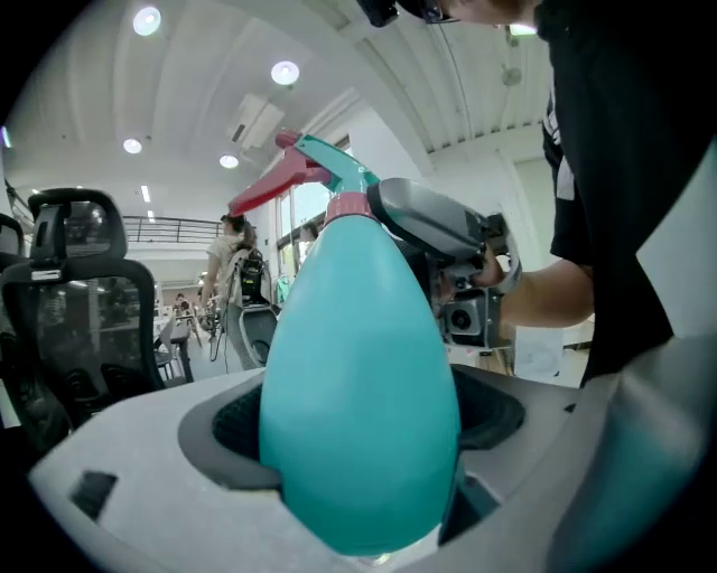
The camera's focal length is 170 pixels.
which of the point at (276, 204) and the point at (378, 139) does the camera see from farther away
It's the point at (276, 204).
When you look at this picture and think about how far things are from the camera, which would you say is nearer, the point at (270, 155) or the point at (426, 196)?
The point at (426, 196) is closer.
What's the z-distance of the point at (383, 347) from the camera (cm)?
Around 6.4 cm.
